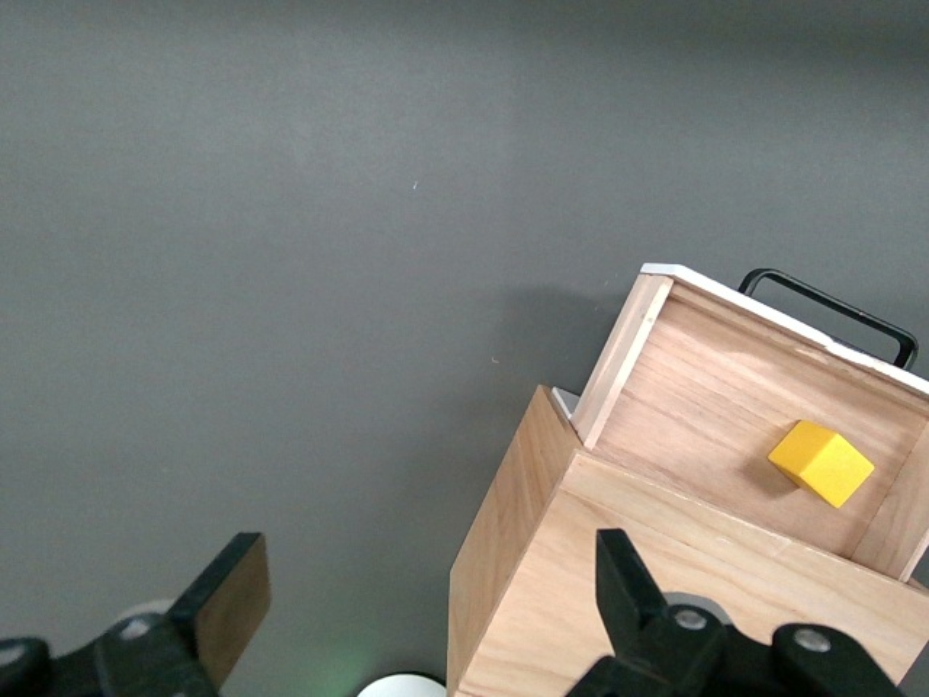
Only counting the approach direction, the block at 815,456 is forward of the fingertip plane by 30.8 centimeters.
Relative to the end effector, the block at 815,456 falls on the right.
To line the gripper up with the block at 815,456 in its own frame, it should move 30.4 centimeters right and 5.2 centimeters down.
